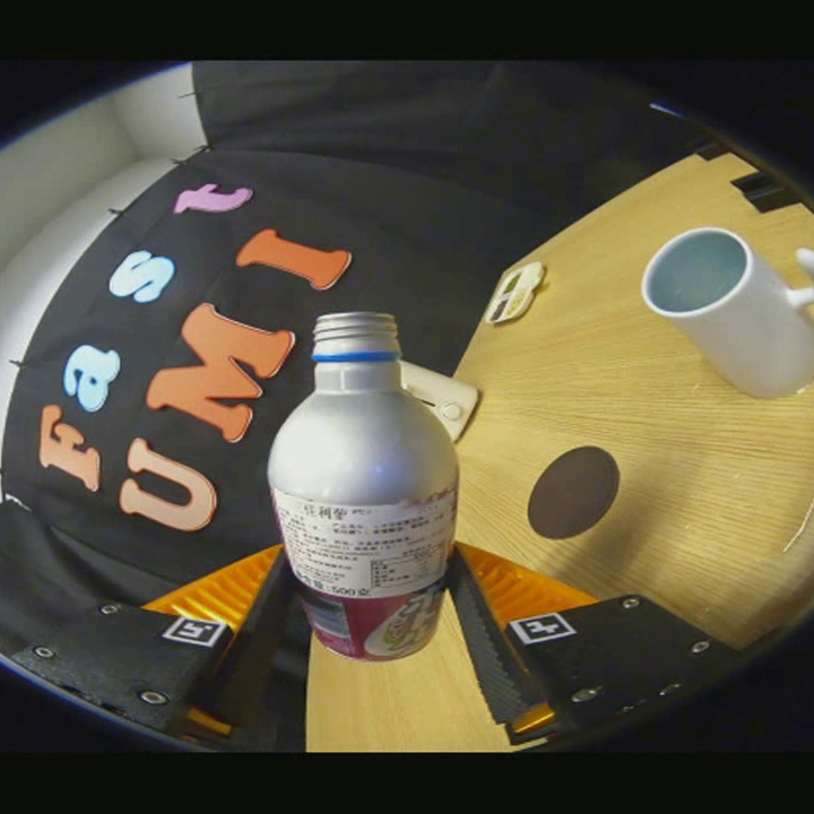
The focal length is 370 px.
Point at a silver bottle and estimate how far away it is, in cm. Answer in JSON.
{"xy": [363, 452], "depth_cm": 9.9}
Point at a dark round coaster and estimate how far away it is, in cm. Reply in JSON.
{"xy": [573, 492], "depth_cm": 20.7}
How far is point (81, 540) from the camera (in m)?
0.837
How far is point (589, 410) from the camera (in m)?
0.229
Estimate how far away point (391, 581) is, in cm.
10.6
